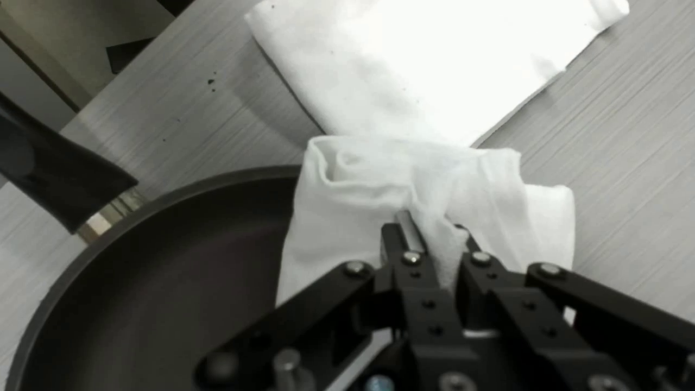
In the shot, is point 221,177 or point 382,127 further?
point 382,127

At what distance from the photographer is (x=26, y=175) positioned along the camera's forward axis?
192 mm

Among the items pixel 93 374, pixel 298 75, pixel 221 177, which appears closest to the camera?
pixel 221 177

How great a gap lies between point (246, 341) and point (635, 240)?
0.291 metres

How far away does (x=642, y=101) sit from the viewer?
0.265m

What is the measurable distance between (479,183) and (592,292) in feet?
0.213

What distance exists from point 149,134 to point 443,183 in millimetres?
190

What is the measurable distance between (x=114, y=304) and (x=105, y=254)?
0.051m

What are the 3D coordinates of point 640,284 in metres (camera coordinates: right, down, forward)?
(0.206, 0.062, 0.281)

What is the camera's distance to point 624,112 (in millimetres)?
265

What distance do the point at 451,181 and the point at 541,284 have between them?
0.191ft

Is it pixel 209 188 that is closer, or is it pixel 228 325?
pixel 209 188

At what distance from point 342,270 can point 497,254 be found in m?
0.082

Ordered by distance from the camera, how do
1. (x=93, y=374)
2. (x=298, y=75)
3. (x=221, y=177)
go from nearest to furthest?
(x=221, y=177)
(x=298, y=75)
(x=93, y=374)

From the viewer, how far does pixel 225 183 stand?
201 mm

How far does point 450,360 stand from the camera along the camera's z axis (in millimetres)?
77

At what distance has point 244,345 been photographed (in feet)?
0.287

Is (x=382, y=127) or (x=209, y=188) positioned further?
(x=382, y=127)

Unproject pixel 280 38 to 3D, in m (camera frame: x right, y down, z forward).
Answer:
(-0.037, -0.087, 0.218)

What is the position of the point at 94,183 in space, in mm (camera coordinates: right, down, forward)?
(-131, -7, 206)

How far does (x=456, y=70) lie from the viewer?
0.774 ft

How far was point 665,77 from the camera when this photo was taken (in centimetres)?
26.3

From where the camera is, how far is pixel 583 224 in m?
0.273
